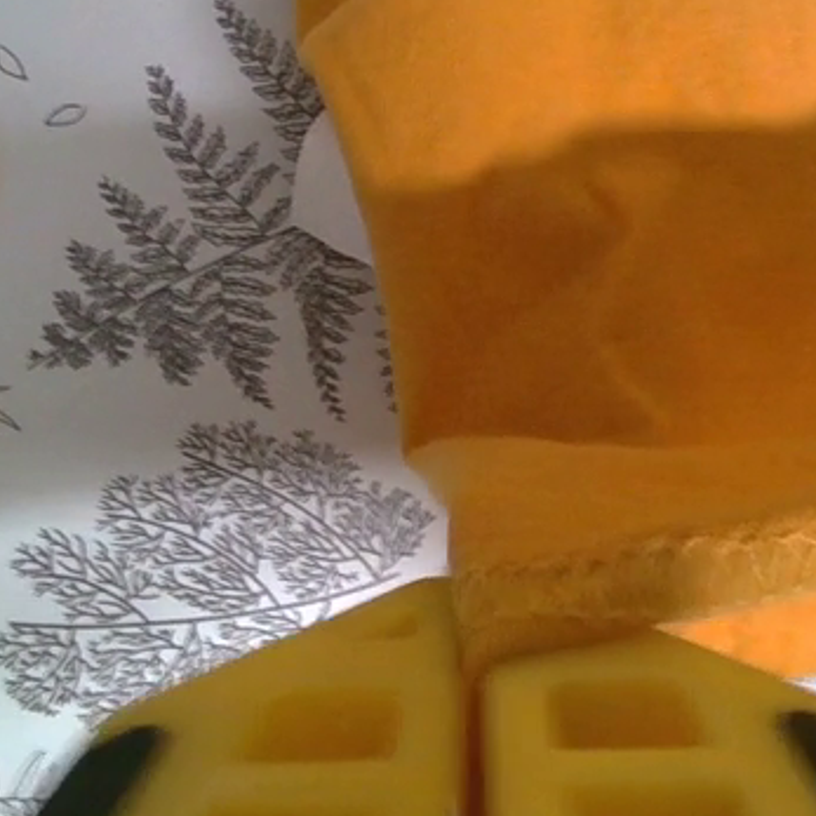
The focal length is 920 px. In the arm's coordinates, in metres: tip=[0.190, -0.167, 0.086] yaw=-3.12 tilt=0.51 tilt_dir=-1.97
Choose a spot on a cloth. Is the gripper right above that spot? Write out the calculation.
Cloth: pixel (753, 57)
Spot straight below the gripper: (380, 481)
Gap right in the image ≈ 0.069 m
Gap up in the image ≈ 0.076 m
Image right, in the arm's axes = (cos(yaw), sin(yaw)) = (cos(-3.12), sin(-3.12)) = (-1.000, -0.022)
Image up, in the arm's axes = (-sin(yaw), cos(yaw)) = (0.022, -1.000)
Move = gap right × image right + gap up × image up = 0.069 × (-1.000, -0.022) + 0.076 × (0.022, -1.000) = (-0.067, -0.078) m
Goal = tip + move = (0.190, -0.167) + (-0.067, -0.078) = (0.123, -0.245) m
Distance to move = √((-0.067)² + (-0.078)²) = 0.103 m
Lined up (within 0.02 m)? 0.103 ≥ 0.02, so no
